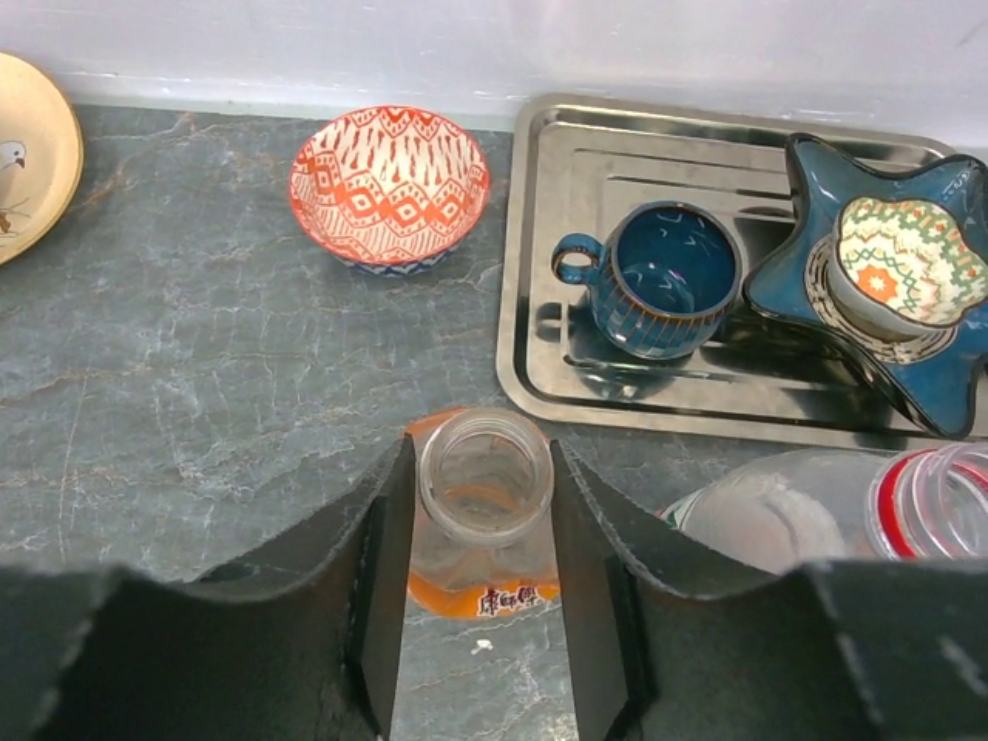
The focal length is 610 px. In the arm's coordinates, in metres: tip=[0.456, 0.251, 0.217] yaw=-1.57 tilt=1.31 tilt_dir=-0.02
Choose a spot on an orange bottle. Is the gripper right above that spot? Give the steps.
Orange bottle: pixel (482, 562)
Spot straight below the gripper: (480, 473)
Gap right in the image ~ 0.001 m
Gap up in the image ~ -0.021 m
Image right, in the arm's axes = (cos(yaw), sin(yaw)) = (cos(-1.57), sin(-1.57)) = (0.001, -1.000)
Image up, in the arm's axes = (-sin(yaw), cos(yaw)) = (1.000, 0.001)
Move = gap right * image right + gap up * image up = 0.001 * (0.001, -1.000) + (-0.021) * (1.000, 0.001) = (-0.021, -0.001) m
Goal = tip + move = (0.456, 0.251) + (-0.021, -0.001) = (0.435, 0.250) m
Distance to move = sqrt((-0.021)**2 + (-0.001)**2) = 0.021 m
Lined up (within 0.02 m)? 0.021 >= 0.02, so no
